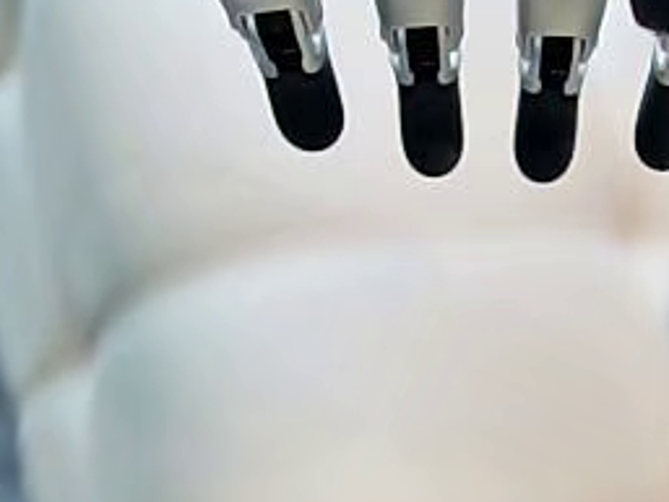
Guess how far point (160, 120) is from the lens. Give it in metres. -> That's 0.388 m.
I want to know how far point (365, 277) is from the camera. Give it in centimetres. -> 37.6 cm from the camera.
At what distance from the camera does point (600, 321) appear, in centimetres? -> Around 44.7 cm.
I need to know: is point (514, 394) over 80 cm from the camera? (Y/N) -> N
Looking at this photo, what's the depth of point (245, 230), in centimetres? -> I'd estimate 37.1 cm.
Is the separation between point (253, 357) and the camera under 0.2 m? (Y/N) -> N
